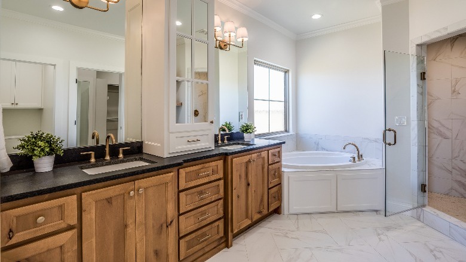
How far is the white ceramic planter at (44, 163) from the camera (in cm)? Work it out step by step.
Edges: (33, 163), (54, 163)
Real size ~ 12.3 cm
Apparent size = 54 - 33 = 21 px
Focal length ~ 250 px
Depth = focal length * real size / apparent size = 250 * 12.3 / 21 = 146.4 cm
